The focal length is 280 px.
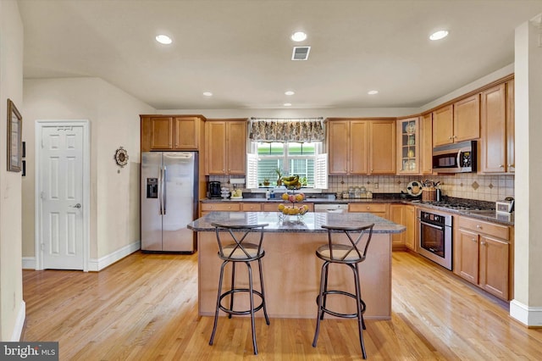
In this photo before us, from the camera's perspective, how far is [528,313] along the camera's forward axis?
2.43 meters

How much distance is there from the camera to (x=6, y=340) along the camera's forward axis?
1.87 metres

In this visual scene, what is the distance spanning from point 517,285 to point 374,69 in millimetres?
2742

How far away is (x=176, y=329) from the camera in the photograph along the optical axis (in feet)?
7.87

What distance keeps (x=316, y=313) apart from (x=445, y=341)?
1.04m

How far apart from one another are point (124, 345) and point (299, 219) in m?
1.81

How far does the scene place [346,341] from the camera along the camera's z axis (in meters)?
2.21

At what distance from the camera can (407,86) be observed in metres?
4.18

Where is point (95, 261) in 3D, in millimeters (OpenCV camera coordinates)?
(-2438, 1122, 3830)

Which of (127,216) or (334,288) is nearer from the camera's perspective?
(334,288)

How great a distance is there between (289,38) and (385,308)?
2.74m

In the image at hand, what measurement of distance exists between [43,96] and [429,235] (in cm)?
591

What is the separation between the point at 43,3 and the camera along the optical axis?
7.35ft

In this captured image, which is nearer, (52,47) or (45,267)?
(52,47)

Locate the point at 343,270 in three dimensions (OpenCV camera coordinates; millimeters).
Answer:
(670, 835, 2555)

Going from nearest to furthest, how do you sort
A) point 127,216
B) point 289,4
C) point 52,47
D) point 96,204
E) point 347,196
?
point 289,4 → point 52,47 → point 96,204 → point 127,216 → point 347,196

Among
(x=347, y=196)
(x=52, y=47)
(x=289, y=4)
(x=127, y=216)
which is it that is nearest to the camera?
(x=289, y=4)

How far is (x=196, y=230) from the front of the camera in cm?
236

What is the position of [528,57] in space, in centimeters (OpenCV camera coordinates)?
(229, -110, 246)

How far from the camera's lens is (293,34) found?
266 centimetres

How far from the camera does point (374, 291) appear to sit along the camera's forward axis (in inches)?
101

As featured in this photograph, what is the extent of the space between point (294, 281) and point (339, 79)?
2788mm
